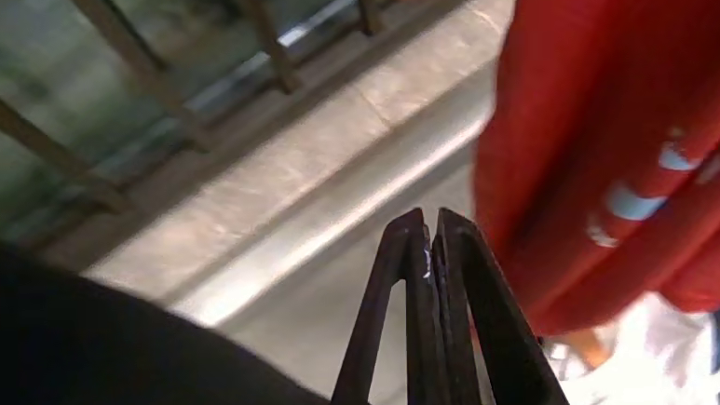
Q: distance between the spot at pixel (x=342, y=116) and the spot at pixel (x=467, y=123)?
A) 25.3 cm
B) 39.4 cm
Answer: A)
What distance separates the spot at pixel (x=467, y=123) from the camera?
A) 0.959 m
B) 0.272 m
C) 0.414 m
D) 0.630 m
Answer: A)
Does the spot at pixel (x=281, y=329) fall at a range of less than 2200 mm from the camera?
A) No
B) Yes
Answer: B)
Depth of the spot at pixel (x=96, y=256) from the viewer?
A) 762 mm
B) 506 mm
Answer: A)
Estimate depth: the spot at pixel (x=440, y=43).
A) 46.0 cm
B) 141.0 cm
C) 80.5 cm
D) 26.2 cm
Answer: C)
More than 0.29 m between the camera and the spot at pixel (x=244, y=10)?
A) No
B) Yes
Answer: B)
